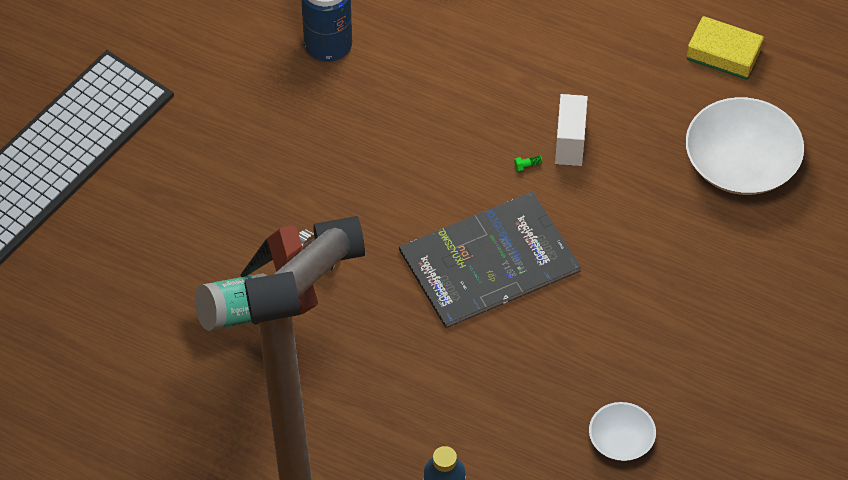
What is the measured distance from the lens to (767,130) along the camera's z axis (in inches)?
145.84

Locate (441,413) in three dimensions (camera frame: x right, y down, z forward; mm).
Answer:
(24, 234, 3458)

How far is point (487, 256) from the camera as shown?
358.8 centimetres

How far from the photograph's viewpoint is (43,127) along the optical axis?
3705 millimetres

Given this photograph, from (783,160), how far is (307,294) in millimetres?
778

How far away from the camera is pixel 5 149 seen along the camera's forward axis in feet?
12.095

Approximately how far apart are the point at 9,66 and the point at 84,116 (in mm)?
161

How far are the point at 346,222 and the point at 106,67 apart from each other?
70.9 cm

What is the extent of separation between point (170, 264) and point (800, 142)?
2.995 ft

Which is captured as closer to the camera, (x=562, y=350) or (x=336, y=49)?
(x=562, y=350)

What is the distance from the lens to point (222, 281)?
11.282ft

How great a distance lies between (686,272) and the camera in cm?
358.7

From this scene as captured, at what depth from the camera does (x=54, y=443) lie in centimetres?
343.1

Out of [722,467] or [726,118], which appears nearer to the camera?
[722,467]

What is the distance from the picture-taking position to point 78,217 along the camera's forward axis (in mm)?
3637

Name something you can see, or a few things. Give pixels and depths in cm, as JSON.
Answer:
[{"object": "bolt", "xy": [526, 162], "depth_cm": 367.5}, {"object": "box", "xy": [571, 130], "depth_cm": 364.5}]

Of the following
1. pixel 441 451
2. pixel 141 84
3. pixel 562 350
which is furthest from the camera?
pixel 141 84

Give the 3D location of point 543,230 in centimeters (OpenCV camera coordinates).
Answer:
(16.9, -1.3, 361.3)
